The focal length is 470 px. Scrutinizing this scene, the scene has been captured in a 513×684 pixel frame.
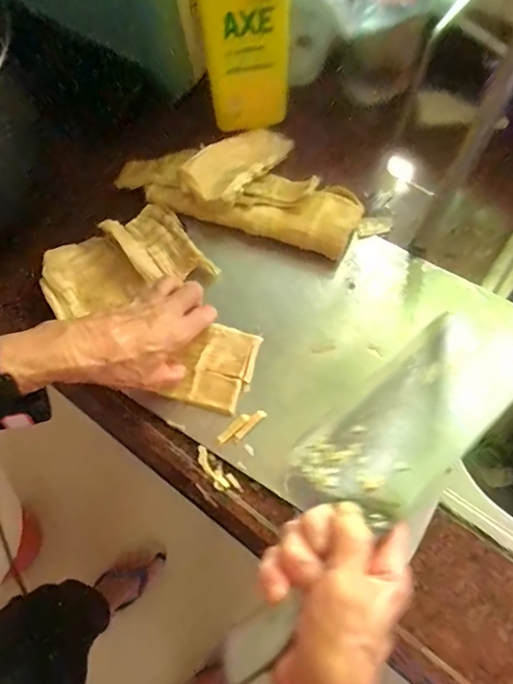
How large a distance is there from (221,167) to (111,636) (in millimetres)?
1027

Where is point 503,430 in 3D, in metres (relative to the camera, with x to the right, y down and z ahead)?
(0.312, 0.111, 0.593)

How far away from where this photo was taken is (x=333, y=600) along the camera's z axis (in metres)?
0.25

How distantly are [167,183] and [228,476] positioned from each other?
31.0cm

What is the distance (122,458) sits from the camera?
4.776 ft

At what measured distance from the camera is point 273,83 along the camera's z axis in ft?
1.74

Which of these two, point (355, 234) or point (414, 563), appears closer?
point (414, 563)

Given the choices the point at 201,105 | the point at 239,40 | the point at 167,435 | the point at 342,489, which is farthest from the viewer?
the point at 201,105

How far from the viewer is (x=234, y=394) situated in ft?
1.42

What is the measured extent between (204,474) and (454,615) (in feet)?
0.74

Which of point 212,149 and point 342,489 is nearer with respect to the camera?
point 342,489

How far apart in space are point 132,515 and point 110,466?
16.6cm

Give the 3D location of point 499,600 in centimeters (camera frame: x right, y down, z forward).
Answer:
(19.1, 20.3, 36.9)

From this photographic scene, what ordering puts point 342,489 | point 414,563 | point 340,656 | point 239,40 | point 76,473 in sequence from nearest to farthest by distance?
point 340,656, point 342,489, point 414,563, point 239,40, point 76,473

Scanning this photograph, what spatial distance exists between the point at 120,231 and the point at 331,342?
24.1 cm

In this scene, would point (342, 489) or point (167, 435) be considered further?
point (167, 435)

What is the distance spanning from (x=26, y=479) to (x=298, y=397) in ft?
4.17

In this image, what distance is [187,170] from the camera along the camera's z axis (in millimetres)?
485

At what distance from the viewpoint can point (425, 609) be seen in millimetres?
368

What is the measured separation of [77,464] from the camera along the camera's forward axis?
56.74 inches

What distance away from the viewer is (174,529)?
1419 mm

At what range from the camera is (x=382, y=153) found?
636mm

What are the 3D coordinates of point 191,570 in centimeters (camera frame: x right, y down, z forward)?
(-15.4, 54.0, 111.0)
